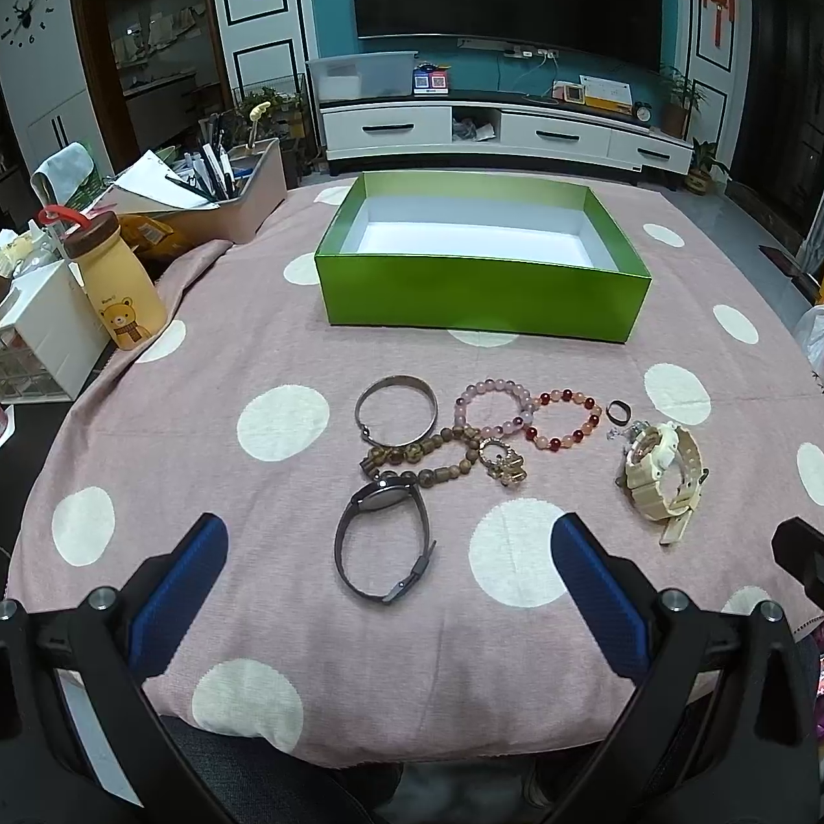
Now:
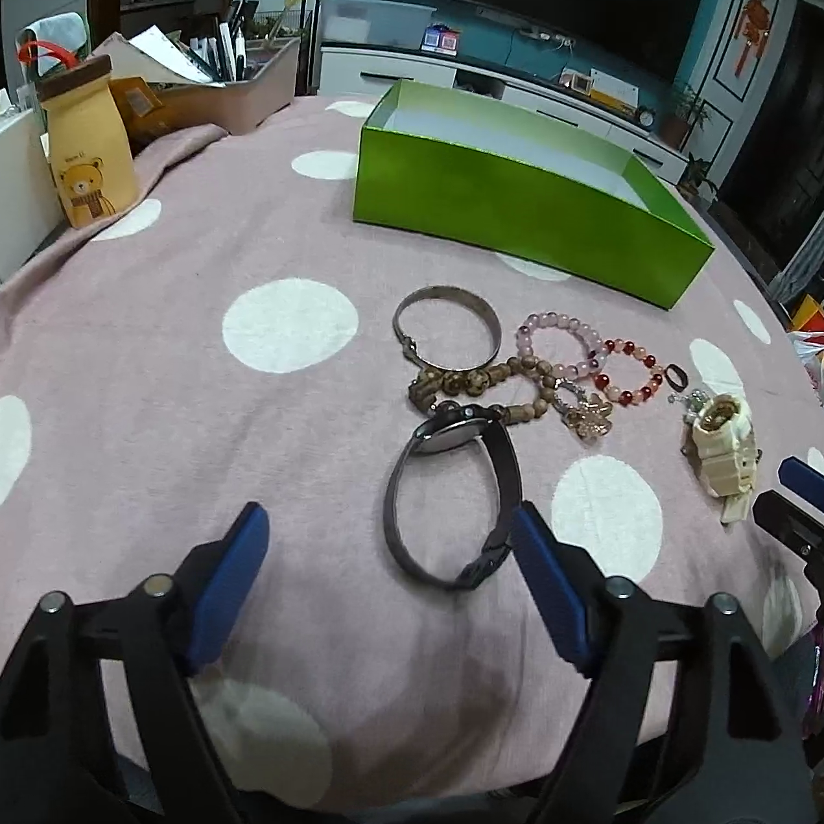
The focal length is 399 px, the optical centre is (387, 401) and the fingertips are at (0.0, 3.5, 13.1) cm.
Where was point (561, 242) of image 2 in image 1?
[505, 310]
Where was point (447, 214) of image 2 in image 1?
[403, 308]
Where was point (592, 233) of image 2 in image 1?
[527, 298]
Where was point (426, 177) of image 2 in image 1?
[376, 285]
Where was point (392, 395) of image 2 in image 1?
[351, 470]
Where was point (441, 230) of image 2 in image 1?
[401, 321]
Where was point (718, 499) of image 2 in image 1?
[659, 522]
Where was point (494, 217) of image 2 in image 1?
[440, 304]
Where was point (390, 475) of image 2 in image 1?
[337, 528]
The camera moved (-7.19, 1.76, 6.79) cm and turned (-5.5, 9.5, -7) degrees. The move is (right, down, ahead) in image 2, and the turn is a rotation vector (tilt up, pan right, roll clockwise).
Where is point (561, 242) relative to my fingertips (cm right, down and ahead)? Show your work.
In image 1: (505, 310)
Lens distortion: too large to triangulate
Depth ≈ 24.7 cm
Right of the camera ≈ 12.3 cm
Down from the camera ≈ -11.3 cm
Offset = (right, down, depth) - fingertips = (12.3, -11.3, 24.7) - (0.0, 3.5, 13.1) = (12.3, -14.8, 11.6) cm
If I closed now, would that point be between the fingertips? no
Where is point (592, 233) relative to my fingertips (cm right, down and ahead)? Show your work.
In image 1: (527, 298)
Lens distortion: too large to triangulate
Depth ≈ 23.4 cm
Right of the camera ≈ 14.3 cm
Down from the camera ≈ -11.8 cm
Offset = (right, down, depth) - fingertips = (14.3, -11.8, 23.4) - (0.0, 3.5, 13.1) = (14.3, -15.3, 10.3) cm
If I closed now, would that point be between the fingertips? no
